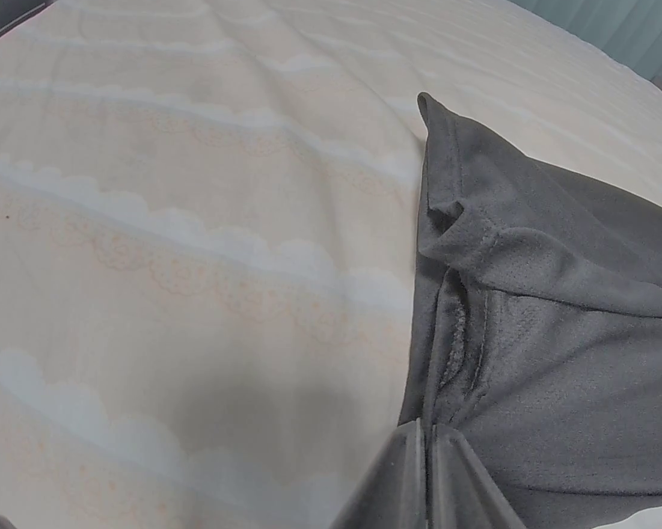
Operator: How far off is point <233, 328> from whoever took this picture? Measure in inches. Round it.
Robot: Maybe 4 inches.
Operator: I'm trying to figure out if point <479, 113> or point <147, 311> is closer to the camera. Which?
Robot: The nearer one is point <147, 311>.
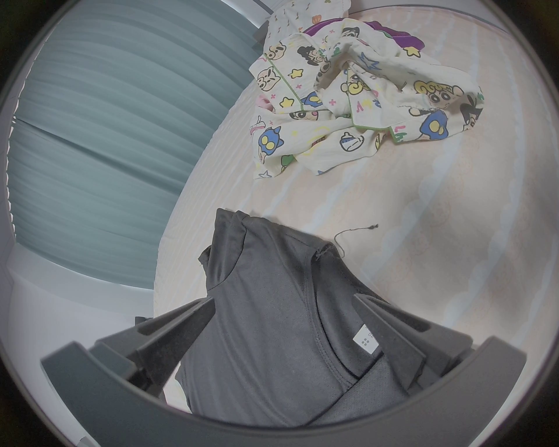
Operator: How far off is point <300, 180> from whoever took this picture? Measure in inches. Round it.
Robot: Maybe 8 inches.
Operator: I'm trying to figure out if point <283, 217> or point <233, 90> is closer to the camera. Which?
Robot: The nearer one is point <283, 217>.
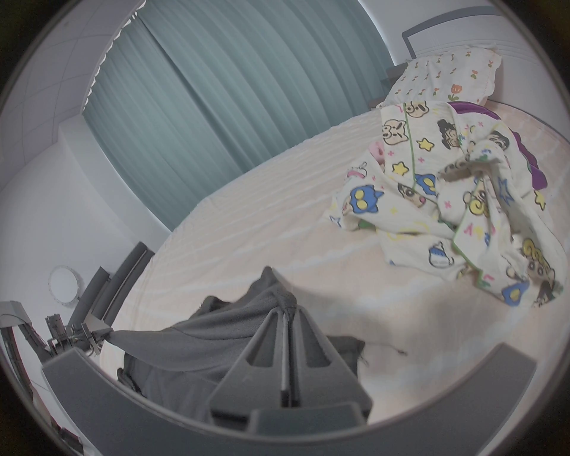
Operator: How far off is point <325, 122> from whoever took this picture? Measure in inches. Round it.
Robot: Maybe 45 inches.
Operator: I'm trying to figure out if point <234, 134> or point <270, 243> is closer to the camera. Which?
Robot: The nearer one is point <270, 243>.
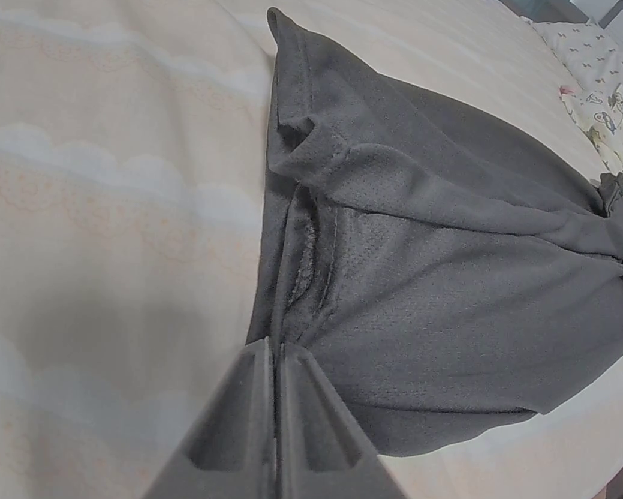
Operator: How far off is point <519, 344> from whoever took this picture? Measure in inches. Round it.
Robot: Maybe 6 inches.
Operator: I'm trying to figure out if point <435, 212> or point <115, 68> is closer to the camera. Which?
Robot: The nearer one is point <115, 68>.
